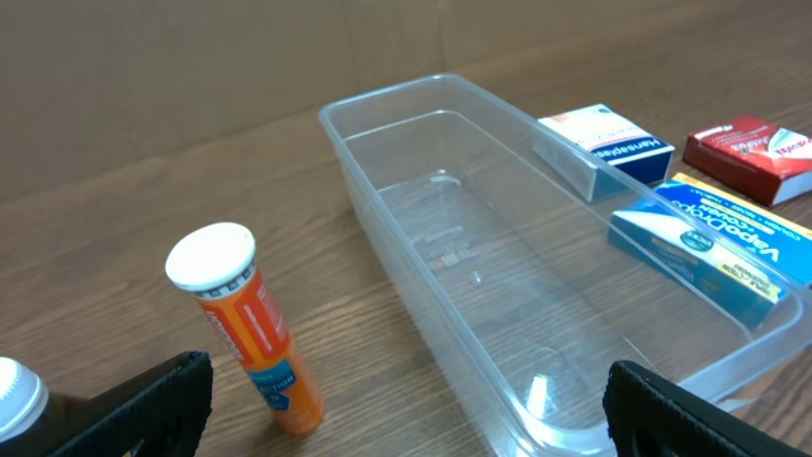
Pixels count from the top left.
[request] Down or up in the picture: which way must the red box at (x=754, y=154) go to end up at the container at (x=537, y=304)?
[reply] down
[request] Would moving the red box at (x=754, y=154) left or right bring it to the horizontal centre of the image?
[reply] left
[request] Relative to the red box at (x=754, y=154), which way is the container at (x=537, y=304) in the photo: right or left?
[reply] left
